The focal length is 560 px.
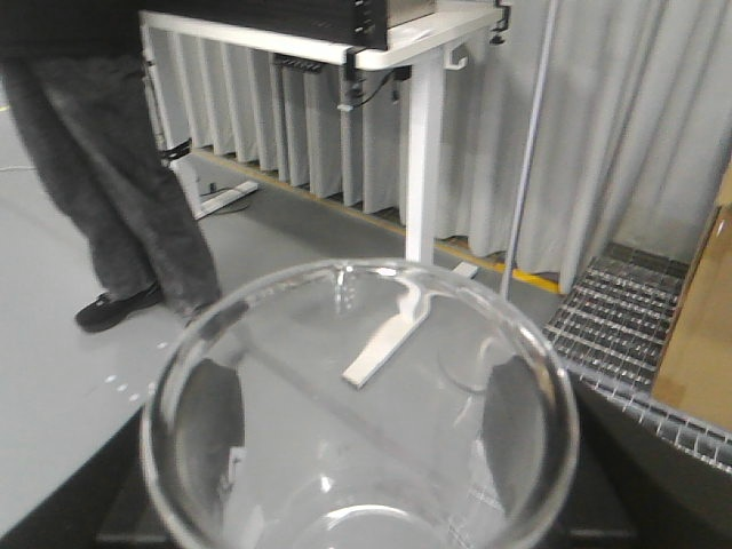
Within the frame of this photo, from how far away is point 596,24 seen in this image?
1444 mm

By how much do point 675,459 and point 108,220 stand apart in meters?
1.656

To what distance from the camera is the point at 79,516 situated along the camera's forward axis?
7.8 centimetres

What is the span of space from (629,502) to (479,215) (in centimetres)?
184.1

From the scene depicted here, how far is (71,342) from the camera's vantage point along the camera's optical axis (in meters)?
1.634

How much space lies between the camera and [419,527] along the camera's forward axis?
0.362ft

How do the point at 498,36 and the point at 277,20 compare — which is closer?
the point at 277,20

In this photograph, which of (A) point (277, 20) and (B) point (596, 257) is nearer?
(A) point (277, 20)

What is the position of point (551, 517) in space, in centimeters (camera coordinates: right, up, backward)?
(2.7, -3.8, -8.2)

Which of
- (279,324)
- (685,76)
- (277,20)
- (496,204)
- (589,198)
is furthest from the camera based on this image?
(496,204)

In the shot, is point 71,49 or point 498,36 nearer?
point 71,49

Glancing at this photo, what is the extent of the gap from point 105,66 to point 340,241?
102.3cm

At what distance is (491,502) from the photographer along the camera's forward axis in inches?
4.11

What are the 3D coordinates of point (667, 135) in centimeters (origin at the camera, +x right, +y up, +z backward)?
(82.0, 32.7, -154.7)

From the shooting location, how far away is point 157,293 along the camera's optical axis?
1.774 metres

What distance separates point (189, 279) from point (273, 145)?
1.042 m

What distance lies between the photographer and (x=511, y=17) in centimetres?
155.9

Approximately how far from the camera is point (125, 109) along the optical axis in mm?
1285

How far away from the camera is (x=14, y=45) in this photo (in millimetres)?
1166

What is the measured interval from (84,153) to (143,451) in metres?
1.539

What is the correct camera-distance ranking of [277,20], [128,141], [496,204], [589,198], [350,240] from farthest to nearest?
[350,240]
[496,204]
[589,198]
[128,141]
[277,20]

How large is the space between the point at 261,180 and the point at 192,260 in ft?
3.418

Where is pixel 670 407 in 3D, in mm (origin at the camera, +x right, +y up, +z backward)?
(613, -305, -1143)
